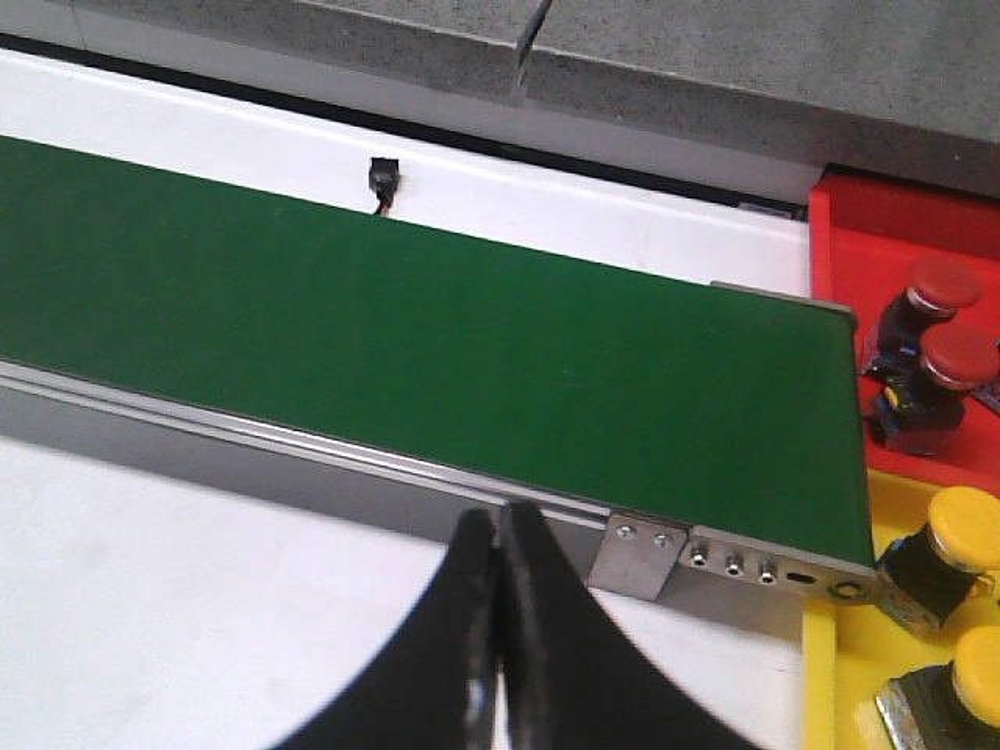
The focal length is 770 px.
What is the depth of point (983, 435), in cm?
44.4
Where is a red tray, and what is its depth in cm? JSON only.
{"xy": [872, 225], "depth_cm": 55.0}
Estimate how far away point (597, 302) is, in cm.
40.0
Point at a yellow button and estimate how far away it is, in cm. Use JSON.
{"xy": [963, 516], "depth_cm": 32.2}
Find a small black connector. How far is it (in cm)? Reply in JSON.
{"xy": [383, 172], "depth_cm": 55.1}
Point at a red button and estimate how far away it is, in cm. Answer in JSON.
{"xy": [939, 280], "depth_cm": 41.6}
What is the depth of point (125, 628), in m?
0.348
